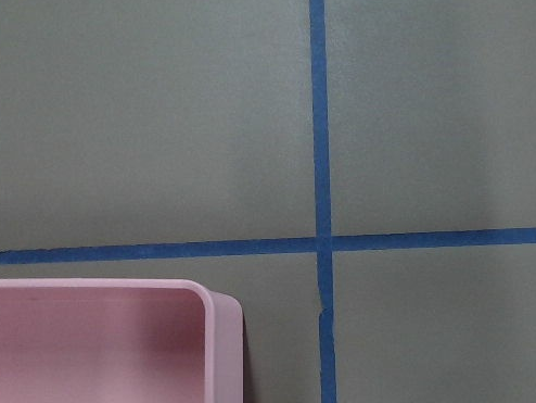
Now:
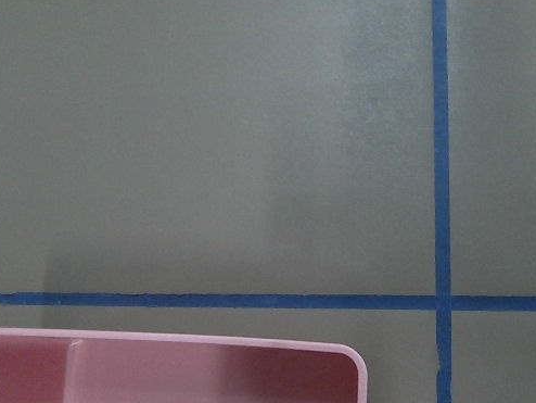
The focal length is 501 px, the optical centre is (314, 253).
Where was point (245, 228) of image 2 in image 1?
[116, 175]
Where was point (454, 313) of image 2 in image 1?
[336, 254]
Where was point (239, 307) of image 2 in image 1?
[112, 260]
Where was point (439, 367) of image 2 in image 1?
[321, 310]
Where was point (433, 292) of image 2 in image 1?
[313, 233]
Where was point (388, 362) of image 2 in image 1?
[269, 308]
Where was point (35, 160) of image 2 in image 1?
out of view
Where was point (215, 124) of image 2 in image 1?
[80, 64]
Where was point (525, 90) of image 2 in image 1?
[402, 21]
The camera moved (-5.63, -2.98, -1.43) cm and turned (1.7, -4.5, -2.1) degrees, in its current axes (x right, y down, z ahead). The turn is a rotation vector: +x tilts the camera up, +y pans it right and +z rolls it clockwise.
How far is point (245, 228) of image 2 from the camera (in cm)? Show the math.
Match in image 1: (116, 175)
Lens distortion: small
Without the rotation = (116, 175) rotated by (-1.7, 4.5, 2.1) degrees = (164, 186)
Shift in x = 164 - 245 = -81 px
Pixels from centre = 164 - 314 = -150 px
Depth = (focal length * move right - pixels from centre * move ahead) / shift = (501 * (-5.63) - (-150) * (-1.43)) / (-81) = (-2820.63 - 214.5) / (-81) = -3035.13 / (-81) = 37.5 cm
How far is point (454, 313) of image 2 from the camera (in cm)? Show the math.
Match in image 1: (336, 254)
Lens distortion: small
Without the rotation = (336, 254) rotated by (-1.7, 4.5, 2.1) degrees = (375, 270)
Shift in x = 375 - 454 = -79 px
Pixels from centre = 375 - 314 = 61 px
Depth = (focal length * move right - pixels from centre * move ahead) / shift = (501 * (-5.63) - 61 * (-1.43)) / (-79) = (-2820.63 - (-87.23)) / (-79) = -2733.4 / (-79) = 34.6 cm
